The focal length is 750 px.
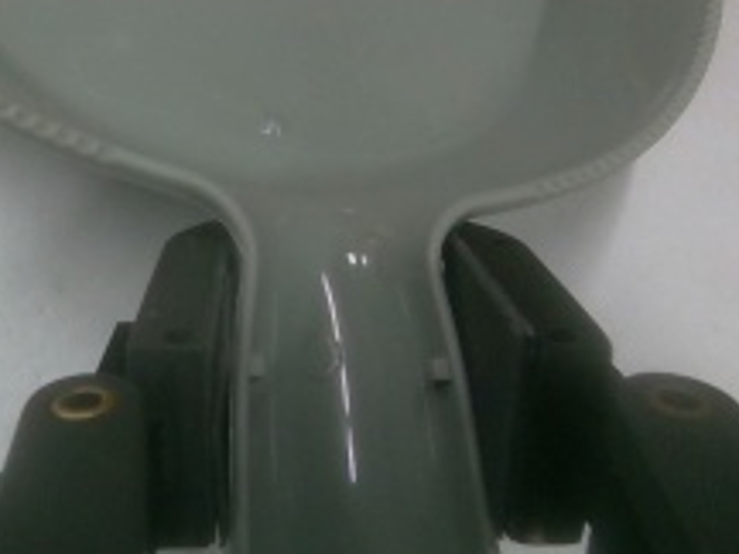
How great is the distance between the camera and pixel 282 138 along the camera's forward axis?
5.20 inches

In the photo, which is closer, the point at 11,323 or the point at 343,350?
the point at 343,350

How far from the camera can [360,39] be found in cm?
15.5

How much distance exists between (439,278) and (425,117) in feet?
0.214

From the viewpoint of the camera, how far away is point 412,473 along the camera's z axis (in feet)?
0.258

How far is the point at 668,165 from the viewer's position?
7.04 inches

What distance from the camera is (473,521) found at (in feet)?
0.254

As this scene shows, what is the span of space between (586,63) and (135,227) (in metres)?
0.099

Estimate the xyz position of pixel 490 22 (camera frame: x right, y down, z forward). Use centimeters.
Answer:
(2.7, -5.7, 16.8)

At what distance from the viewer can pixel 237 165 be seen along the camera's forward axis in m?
0.126

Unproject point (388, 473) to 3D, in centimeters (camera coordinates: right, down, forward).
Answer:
(0.2, 2.0, 7.8)

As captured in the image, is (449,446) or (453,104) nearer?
(449,446)

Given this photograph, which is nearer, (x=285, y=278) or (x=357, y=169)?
(x=285, y=278)

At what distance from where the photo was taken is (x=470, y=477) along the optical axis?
80 millimetres

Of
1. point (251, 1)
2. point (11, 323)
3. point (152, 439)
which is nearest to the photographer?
point (152, 439)

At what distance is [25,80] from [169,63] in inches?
1.05

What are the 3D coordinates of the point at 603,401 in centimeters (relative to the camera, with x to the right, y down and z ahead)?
(2.1, 1.2, 7.4)

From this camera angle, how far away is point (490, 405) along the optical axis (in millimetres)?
82

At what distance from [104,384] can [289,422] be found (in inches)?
0.83

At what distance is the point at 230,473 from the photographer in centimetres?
7.7

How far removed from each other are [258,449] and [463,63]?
0.110m

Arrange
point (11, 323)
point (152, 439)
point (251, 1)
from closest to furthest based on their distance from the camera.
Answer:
point (152, 439) → point (11, 323) → point (251, 1)
